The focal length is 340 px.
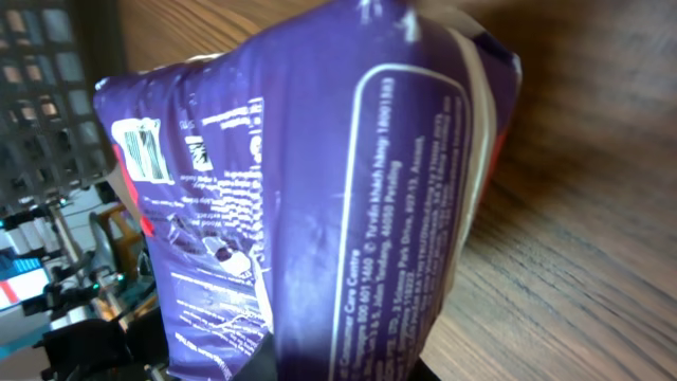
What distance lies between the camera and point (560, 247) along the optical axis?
0.396 feet

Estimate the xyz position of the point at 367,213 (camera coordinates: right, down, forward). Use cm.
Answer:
(0.6, 0.5, 6.7)

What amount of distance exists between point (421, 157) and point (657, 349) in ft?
0.377

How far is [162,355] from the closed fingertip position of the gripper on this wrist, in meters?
0.411

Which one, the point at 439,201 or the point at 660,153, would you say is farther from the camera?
the point at 660,153

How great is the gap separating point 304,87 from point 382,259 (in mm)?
39

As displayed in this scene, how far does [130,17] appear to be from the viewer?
0.317 meters

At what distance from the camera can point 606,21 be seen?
0.093m

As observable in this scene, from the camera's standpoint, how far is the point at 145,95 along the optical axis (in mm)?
116

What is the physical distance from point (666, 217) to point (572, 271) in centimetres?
3.3

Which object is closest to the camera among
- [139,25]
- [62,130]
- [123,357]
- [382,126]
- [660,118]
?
[382,126]

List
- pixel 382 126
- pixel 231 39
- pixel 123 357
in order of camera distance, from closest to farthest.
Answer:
1. pixel 382 126
2. pixel 231 39
3. pixel 123 357

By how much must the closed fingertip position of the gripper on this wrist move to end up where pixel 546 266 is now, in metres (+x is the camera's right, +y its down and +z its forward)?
(0.079, -0.006, 0.032)

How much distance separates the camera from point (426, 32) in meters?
0.064

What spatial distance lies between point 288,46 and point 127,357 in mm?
443

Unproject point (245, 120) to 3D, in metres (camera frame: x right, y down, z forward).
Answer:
(-0.023, -0.018, 0.089)

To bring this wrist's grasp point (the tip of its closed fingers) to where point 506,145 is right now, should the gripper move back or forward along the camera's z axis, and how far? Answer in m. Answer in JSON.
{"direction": "forward", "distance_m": 0.028}

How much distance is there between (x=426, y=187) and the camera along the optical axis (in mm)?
66

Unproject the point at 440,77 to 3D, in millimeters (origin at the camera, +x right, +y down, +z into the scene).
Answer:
(19, -20, 63)

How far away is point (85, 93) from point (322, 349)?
1.275ft

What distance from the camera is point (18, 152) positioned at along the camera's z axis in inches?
12.68

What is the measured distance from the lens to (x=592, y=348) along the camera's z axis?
0.410ft

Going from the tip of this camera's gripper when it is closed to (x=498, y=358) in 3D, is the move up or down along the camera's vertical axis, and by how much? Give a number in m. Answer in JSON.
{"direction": "down", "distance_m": 0.043}

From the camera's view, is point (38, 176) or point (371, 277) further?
point (38, 176)

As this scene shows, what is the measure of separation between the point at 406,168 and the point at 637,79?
0.078 m

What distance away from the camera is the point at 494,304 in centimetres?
14.8

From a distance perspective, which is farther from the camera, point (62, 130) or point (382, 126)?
point (62, 130)
